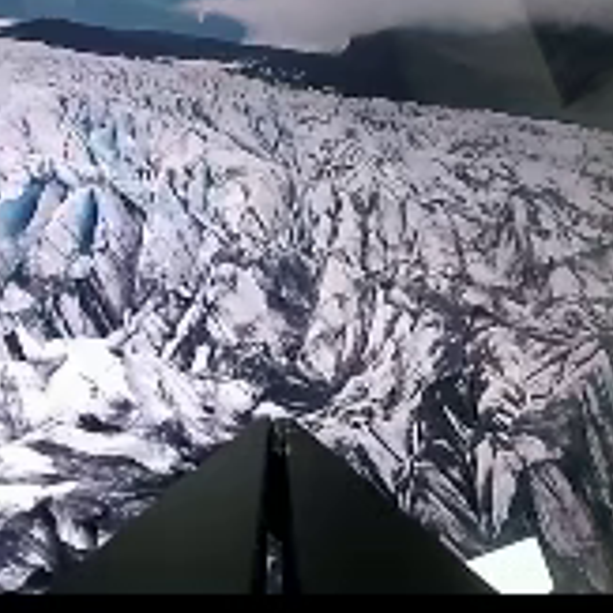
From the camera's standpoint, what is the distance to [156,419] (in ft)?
1.968

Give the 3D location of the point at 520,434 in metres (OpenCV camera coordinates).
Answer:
(0.187, 0.112, 0.801)

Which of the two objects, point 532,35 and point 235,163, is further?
point 532,35

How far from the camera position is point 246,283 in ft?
2.250

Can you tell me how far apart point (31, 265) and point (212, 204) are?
0.526ft

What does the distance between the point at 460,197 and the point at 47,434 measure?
0.478m

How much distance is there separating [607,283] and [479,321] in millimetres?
211

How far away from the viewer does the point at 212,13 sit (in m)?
0.775

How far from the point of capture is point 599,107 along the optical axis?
1.078m

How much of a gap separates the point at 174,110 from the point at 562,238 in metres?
0.440

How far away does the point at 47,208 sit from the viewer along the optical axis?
0.612 m

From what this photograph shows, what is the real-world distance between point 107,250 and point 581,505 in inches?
18.69

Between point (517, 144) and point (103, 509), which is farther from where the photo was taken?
point (517, 144)

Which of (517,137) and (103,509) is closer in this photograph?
(103,509)

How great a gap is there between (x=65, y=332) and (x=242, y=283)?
0.495 feet

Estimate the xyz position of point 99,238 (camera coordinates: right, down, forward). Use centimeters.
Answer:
(-14.5, -4.8, 62.7)

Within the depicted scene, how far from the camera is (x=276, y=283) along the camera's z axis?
70.3 centimetres

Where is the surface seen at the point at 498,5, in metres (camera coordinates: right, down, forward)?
(0.218, -0.342, 1.033)

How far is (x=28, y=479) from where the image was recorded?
1.756 feet

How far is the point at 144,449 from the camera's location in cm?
58.7

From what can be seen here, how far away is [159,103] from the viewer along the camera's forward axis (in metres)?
0.705
